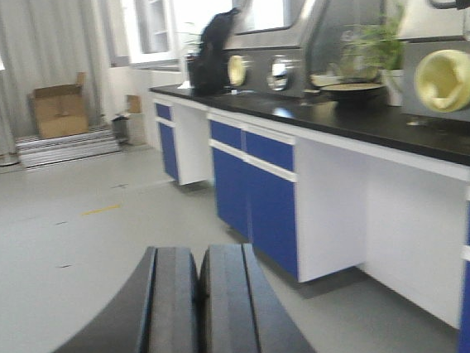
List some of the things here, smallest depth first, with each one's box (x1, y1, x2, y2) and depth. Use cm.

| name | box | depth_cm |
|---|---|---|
| green potted plant | [352, 1, 404, 106] | 141.1 |
| black shallow bowl | [320, 83, 385, 105] | 145.5 |
| blue and white cabinet | [209, 114, 298, 278] | 180.3 |
| yellow round fixture | [228, 55, 247, 86] | 207.5 |
| black bag | [190, 8, 239, 95] | 223.1 |
| blue and white cabinet | [154, 95, 213, 185] | 281.6 |

